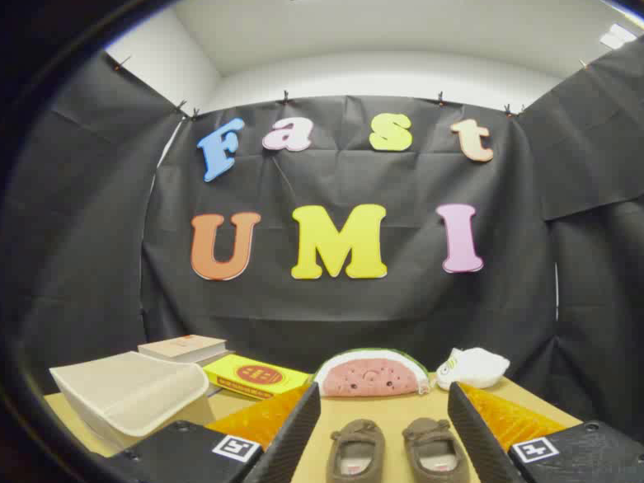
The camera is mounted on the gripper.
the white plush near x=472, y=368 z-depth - 496 mm
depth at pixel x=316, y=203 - 1041 mm
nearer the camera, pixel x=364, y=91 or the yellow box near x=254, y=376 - The yellow box near x=254, y=376
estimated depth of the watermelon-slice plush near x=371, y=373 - 563 mm
